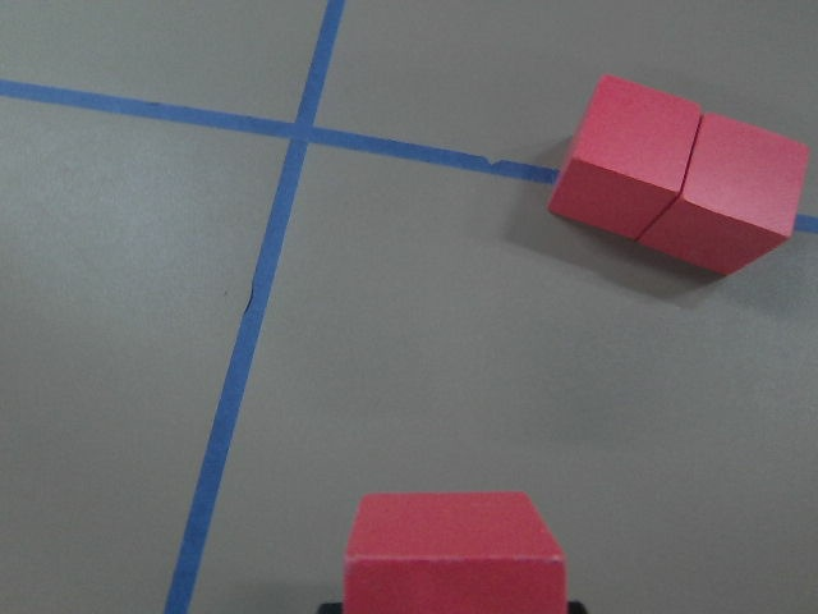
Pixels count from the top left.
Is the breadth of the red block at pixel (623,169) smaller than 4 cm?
Nope.

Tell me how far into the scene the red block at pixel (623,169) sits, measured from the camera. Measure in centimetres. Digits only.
26.1

